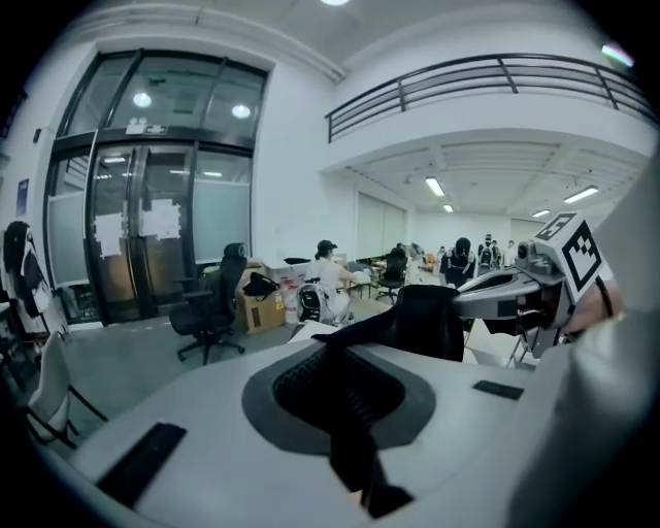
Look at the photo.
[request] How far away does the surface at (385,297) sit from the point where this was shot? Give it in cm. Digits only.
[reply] 353.5
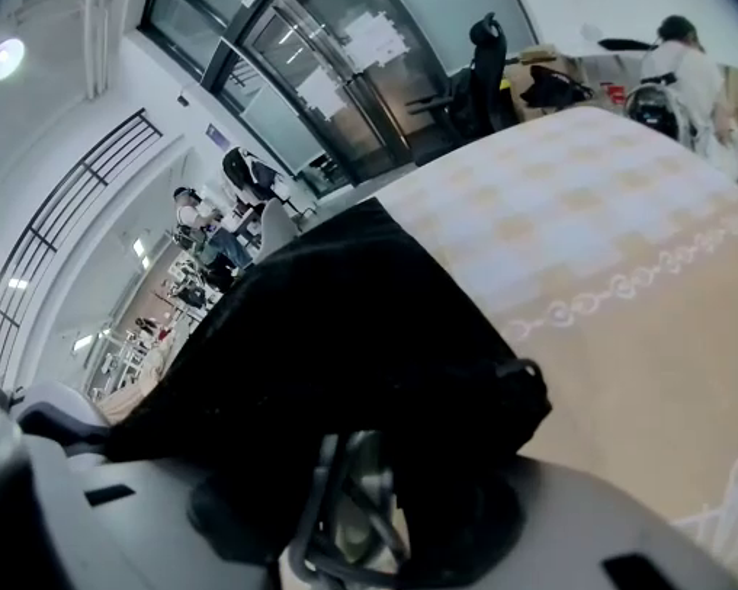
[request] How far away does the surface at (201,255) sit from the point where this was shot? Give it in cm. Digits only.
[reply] 270.5
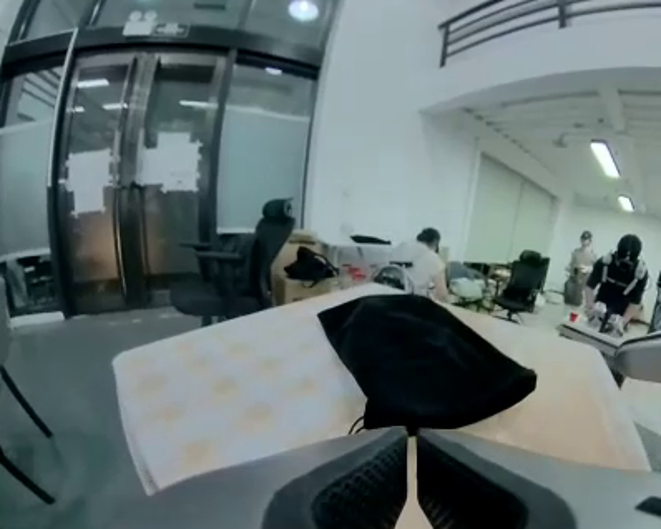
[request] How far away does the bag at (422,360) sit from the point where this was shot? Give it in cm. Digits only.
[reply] 27.8
